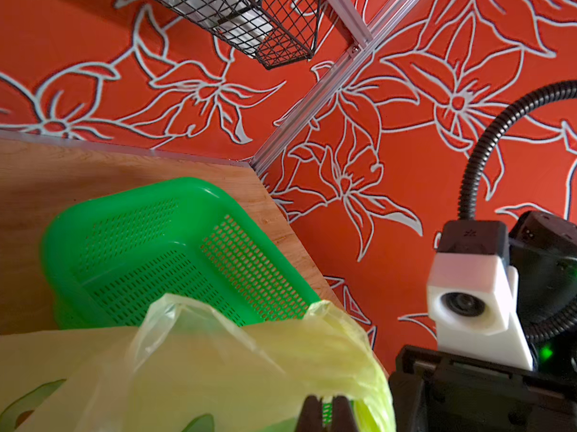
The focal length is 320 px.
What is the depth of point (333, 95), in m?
0.774
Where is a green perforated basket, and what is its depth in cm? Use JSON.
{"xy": [154, 240], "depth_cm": 43.0}
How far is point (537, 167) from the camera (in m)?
0.618
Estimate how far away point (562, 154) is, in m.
0.598
